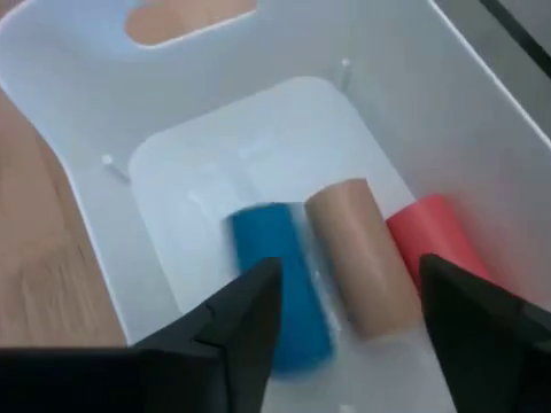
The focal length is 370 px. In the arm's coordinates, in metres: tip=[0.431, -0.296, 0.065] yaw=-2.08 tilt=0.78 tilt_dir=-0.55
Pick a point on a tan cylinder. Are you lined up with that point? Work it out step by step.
Tan cylinder: pixel (359, 270)
Where the gripper would land if it went straight down: (330, 306)
Gap right in the image ≈ 0.009 m
Gap up in the image ≈ 0.009 m
Image right, in the arm's axes = (cos(yaw), sin(yaw)) = (cos(-2.08), sin(-2.08)) = (-0.487, -0.873)
Image up, in the arm's axes = (-sin(yaw), cos(yaw)) = (0.873, -0.487)
Move = gap right × image right + gap up × image up = 0.009 × (-0.487, -0.873) + 0.009 × (0.873, -0.487) = (0.003, -0.012) m
New position = tip + move = (0.431, -0.296) + (0.003, -0.012) = (0.434, -0.308) m
Distance to move = √(0.003² + (-0.012)²) = 0.012 m
Lined up (within 0.02 m)? 0.012 < 0.02, so yes
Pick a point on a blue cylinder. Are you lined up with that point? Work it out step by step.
Blue cylinder: pixel (297, 301)
Where the gripper would land if it went straight down: (330, 306)
Gap right in the image ≈ -0.015 m
Gap up in the image ≈ -0.002 m
Image right, in the arm's axes = (cos(yaw), sin(yaw)) = (cos(-2.08), sin(-2.08)) = (-0.487, -0.873)
Image up, in the arm's axes = (-sin(yaw), cos(yaw)) = (0.873, -0.487)
Move = gap right × image right + gap up × image up = -0.015 × (-0.487, -0.873) + (-0.002) × (0.873, -0.487) = (0.006, 0.014) m
New position = tip + move = (0.431, -0.296) + (0.006, 0.014) = (0.437, -0.282) m
Distance to move = √(0.006² + 0.014²) = 0.015 m
Lined up (within 0.02 m)? 0.015 < 0.02, so yes
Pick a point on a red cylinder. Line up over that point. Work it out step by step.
Red cylinder: pixel (440, 234)
Where the gripper would land if it went straight down: (330, 306)
Gap right in the image ≈ 0.042 m
Gap up in the image ≈ 0.023 m
Image right, in the arm's axes = (cos(yaw), sin(yaw)) = (cos(-2.08), sin(-2.08)) = (-0.487, -0.873)
Image up, in the arm's axes = (-sin(yaw), cos(yaw)) = (0.873, -0.487)
Move = gap right × image right + gap up × image up = 0.042 × (-0.487, -0.873) + 0.023 × (0.873, -0.487) = (0.000, -0.048) m
New position = tip + move = (0.431, -0.296) + (0.000, -0.048) = (0.431, -0.344) m
Distance to move = √(0.000² + (-0.048)²) = 0.048 m
Lined up before moving (within 0.02 m)? 0.048 ≥ 0.02, so no
